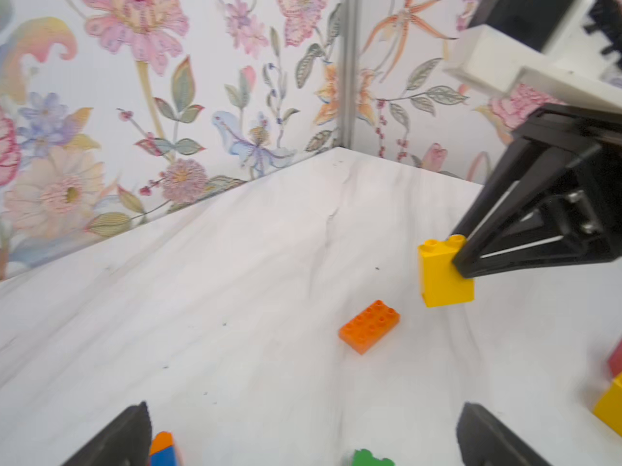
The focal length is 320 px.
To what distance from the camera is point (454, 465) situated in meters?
0.23

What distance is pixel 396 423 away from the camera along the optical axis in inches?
10.25

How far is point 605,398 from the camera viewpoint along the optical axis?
0.26 metres

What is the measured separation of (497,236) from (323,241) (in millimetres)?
313

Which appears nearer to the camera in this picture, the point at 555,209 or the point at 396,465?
the point at 555,209

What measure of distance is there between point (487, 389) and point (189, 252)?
0.39 m

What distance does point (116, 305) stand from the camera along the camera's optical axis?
1.235ft

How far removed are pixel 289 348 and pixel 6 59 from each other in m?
0.47

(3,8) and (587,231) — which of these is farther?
(3,8)

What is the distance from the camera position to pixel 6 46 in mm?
384

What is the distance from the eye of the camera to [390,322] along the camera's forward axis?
336 mm

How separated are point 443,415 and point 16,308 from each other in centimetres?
47.3

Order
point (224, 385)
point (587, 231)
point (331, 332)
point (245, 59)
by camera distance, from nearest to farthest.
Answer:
point (587, 231)
point (224, 385)
point (331, 332)
point (245, 59)

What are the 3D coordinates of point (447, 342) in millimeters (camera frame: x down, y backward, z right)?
(104, -327, 138)

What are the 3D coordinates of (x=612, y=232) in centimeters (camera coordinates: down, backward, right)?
(0.0, -16.3, 15.0)

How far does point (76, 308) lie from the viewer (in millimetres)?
373

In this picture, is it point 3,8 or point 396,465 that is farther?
point 3,8

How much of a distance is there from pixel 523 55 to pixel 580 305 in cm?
34.6

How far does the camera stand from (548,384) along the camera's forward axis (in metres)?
0.29

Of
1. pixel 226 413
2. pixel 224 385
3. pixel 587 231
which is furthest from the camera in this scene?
pixel 224 385

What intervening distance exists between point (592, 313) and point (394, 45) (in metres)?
0.63

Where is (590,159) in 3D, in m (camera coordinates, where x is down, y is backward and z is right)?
(-0.032, -0.154, 0.130)

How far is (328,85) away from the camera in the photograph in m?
0.82
